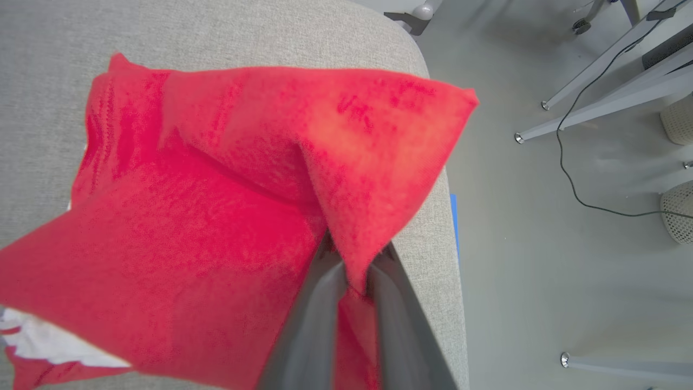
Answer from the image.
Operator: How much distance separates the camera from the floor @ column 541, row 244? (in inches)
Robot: approximately 33.2 in
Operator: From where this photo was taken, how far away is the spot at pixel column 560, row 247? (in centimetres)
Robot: approximately 85.7 cm
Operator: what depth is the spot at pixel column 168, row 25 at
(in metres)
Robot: approximately 0.205 m
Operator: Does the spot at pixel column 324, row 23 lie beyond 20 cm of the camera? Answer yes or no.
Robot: yes
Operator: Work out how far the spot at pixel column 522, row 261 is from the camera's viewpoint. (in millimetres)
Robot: approximately 804 mm
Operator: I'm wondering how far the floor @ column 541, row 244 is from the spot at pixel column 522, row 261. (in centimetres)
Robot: approximately 10.8 cm
